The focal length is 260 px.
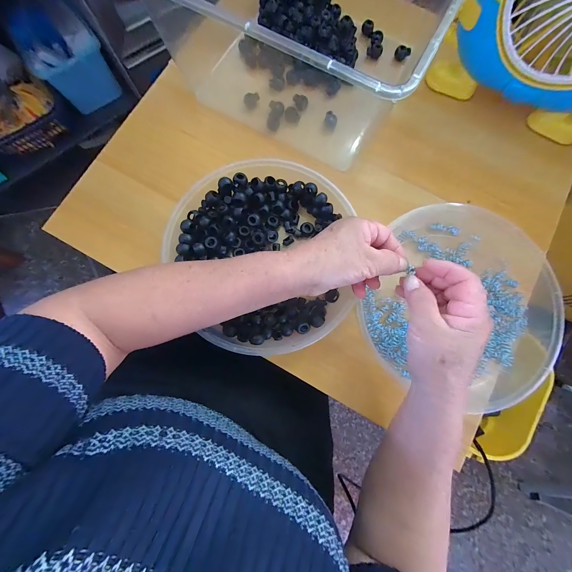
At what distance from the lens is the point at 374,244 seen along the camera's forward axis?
0.243 m

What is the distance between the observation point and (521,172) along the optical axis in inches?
14.21

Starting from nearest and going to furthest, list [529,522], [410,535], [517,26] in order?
[410,535] < [517,26] < [529,522]

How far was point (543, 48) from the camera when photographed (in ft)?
1.024

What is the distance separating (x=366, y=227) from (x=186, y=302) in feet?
0.551

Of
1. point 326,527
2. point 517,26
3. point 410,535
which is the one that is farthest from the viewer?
point 517,26

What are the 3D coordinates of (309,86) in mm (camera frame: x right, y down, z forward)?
(36, -306, 392)

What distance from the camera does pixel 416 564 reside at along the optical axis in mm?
220

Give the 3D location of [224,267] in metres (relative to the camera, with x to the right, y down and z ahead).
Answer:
(-0.052, -0.016, 0.216)

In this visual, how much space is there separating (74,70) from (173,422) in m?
1.177

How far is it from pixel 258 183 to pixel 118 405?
271mm

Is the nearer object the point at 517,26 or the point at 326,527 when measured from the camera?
the point at 326,527

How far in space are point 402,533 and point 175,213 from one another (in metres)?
0.389

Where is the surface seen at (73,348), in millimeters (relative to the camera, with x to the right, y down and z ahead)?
(-147, 43, 176)

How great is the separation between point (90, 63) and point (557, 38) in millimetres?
1189

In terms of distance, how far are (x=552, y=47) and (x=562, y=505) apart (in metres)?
1.269

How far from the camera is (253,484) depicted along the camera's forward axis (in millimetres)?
181

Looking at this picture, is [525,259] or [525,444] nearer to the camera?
[525,259]

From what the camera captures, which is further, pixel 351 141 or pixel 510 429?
pixel 510 429

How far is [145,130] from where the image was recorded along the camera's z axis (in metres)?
0.392

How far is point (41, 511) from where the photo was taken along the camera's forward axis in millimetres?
121

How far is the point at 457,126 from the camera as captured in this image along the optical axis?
0.406m

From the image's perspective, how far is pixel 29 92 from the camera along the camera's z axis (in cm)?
83.9
